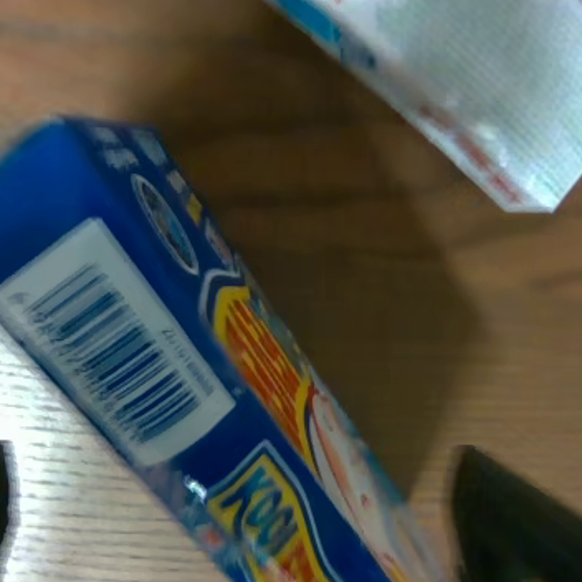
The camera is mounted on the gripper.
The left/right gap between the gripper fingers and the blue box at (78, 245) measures 2.1cm to the left.
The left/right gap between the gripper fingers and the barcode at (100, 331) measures 1.8cm to the left.
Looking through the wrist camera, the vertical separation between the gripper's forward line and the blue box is 4.6cm up.
